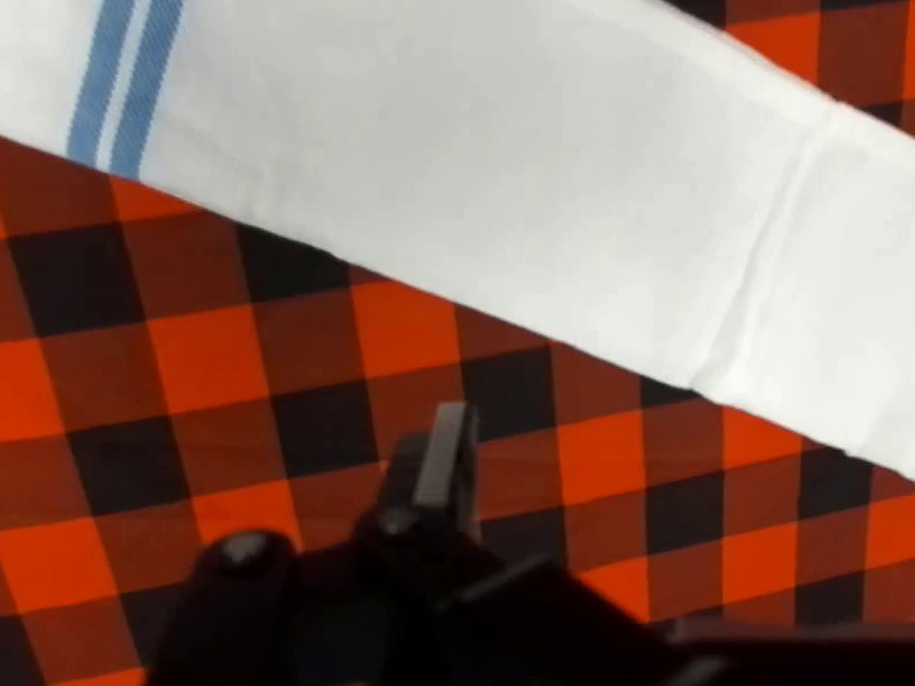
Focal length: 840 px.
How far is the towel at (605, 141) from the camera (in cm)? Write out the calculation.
Actual span ≈ 14.0 cm
Edge pixels: (535, 331), (658, 1)
Span in the image = sqrt((658 - 535)^2 + (331 - 1)^2) = 352 px
Distance from the camera = focal length * actual span / span in the image = 840 * 14.0 / 352 = 33.4 cm
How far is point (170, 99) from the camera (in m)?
0.303
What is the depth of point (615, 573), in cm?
41.8
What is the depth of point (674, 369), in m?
0.381
